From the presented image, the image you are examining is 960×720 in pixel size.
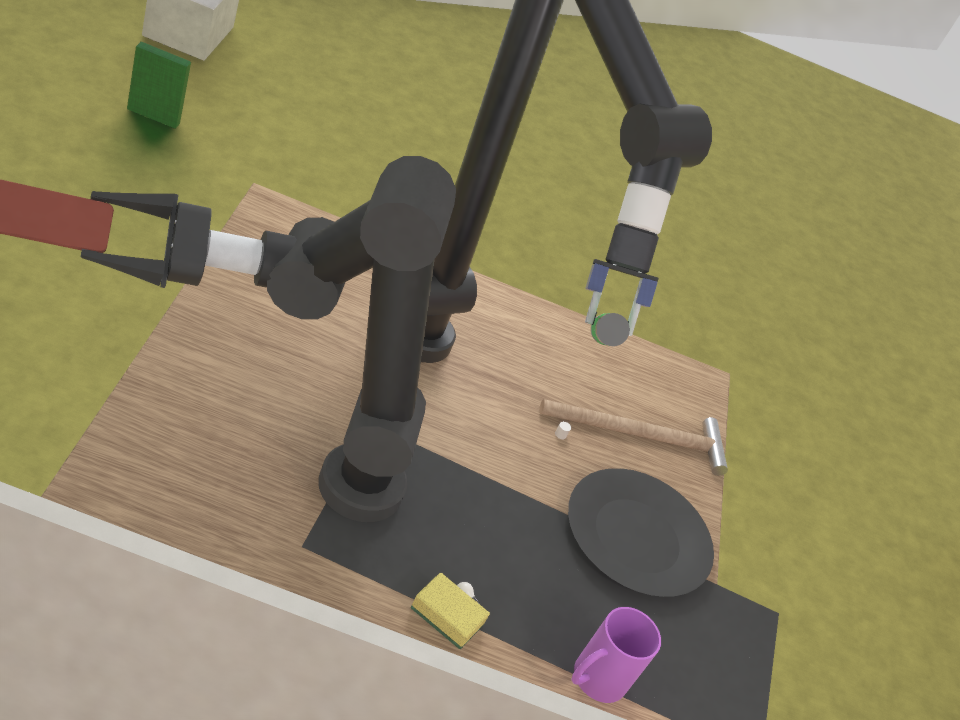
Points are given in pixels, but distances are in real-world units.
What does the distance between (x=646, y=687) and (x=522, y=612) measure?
0.20 m

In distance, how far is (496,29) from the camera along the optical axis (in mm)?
4971

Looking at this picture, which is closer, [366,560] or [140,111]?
[366,560]

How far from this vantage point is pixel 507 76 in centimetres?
163.9

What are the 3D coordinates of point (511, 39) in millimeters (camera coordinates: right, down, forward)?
(43, -437, 1611)

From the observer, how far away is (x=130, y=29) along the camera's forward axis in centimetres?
408.9

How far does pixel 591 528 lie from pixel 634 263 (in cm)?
46.8

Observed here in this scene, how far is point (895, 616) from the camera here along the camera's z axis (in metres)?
3.26

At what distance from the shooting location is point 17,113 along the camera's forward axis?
3574 mm

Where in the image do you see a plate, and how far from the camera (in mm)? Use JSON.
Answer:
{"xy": [641, 532], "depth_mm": 1828}

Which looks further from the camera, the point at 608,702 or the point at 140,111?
the point at 140,111

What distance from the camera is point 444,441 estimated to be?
6.026 feet

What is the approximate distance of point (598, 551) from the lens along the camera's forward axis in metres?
1.76

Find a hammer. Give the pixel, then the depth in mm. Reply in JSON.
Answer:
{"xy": [647, 430], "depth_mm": 1974}

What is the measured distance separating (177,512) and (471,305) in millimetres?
583

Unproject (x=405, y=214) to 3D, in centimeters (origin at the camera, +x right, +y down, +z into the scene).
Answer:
(-8.4, -16.4, 133.0)

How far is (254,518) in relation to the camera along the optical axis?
161.8 centimetres

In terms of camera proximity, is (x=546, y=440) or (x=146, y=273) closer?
(x=146, y=273)

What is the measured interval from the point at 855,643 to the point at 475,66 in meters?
2.66
